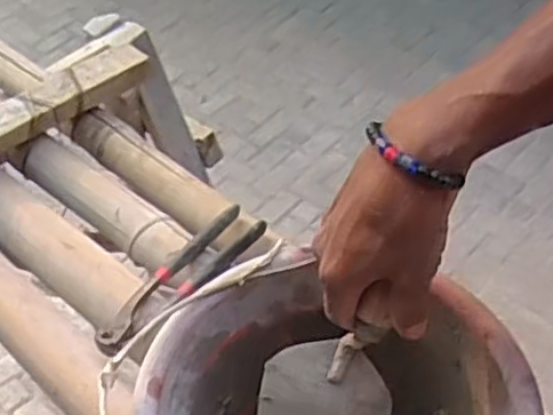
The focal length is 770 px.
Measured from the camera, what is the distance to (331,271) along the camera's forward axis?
1.514 feet

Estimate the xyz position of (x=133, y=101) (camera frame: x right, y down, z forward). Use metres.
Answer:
(-0.215, -0.158, 1.148)

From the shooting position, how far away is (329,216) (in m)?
0.479

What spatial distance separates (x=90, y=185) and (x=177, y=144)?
40.1 centimetres

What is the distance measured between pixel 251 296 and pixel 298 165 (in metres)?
2.335

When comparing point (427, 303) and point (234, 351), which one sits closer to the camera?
point (427, 303)

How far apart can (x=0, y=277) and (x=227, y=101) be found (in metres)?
2.244

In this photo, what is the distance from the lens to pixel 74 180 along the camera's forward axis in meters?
0.861

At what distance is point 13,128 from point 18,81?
0.162m

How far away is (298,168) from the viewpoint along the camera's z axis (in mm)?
2881

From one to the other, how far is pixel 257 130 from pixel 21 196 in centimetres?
208.8

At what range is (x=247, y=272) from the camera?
55.8 centimetres

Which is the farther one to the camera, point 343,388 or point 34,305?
point 34,305

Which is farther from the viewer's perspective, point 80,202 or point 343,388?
point 80,202

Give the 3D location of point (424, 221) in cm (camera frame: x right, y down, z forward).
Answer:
(8.0, 0.8, 43.6)

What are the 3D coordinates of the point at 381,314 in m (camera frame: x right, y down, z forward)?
(0.063, 0.067, 0.481)

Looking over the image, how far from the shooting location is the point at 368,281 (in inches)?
18.16

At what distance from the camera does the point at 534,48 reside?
16.87 inches

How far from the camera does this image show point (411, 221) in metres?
0.433

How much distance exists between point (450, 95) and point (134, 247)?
1.523 ft

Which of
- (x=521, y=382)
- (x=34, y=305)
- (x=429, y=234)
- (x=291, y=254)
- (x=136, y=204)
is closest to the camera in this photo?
(x=429, y=234)

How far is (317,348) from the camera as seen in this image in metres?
0.529

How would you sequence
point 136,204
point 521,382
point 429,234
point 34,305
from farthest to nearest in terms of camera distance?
point 136,204
point 34,305
point 521,382
point 429,234
